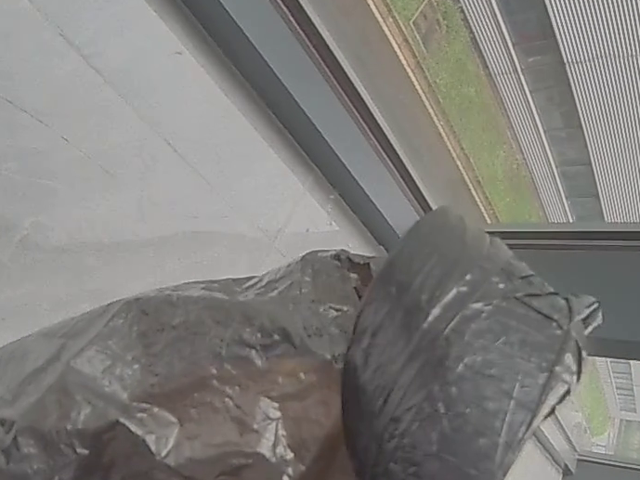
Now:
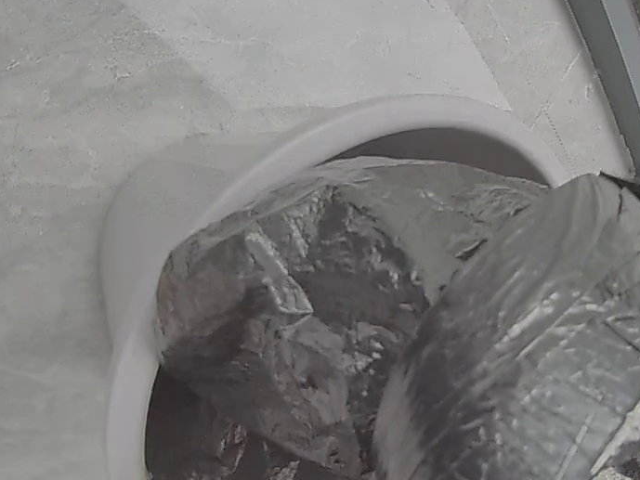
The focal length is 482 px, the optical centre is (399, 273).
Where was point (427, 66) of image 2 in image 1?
[115, 238]
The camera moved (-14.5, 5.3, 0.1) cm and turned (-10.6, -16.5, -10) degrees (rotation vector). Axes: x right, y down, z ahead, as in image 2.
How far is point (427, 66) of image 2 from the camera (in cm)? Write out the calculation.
Match in image 1: (115, 238)
Lens distortion: too large to triangulate
Depth ≈ 43.0 cm
